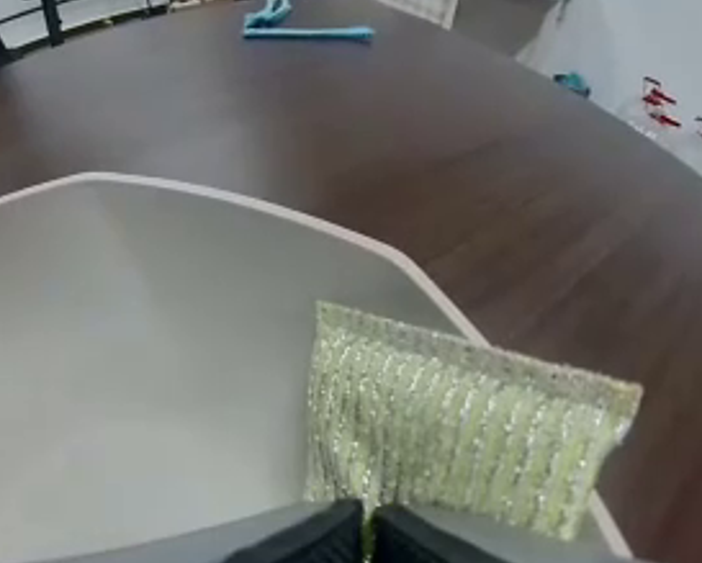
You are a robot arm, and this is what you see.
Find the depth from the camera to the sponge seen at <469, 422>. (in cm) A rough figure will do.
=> Approximately 11 centimeters.
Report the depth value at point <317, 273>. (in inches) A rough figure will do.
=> Approximately 5 inches.
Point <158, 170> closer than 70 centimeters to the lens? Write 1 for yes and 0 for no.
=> 1
